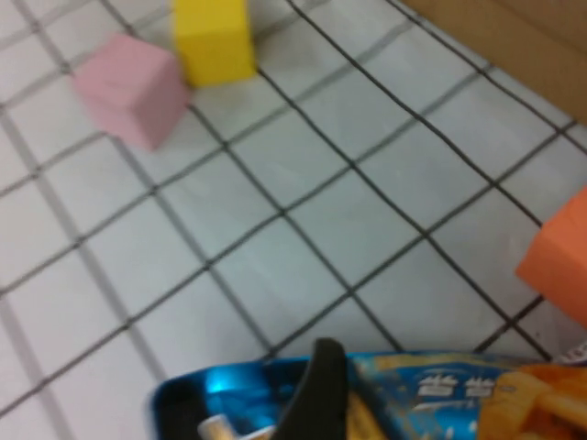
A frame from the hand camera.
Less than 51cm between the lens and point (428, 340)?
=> yes
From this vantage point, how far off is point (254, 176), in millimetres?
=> approximately 262mm
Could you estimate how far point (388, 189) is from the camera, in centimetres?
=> approximately 25.3cm
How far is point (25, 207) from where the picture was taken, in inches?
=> approximately 10.4in
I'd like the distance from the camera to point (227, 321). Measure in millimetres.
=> approximately 229mm
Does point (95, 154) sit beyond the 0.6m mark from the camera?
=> no
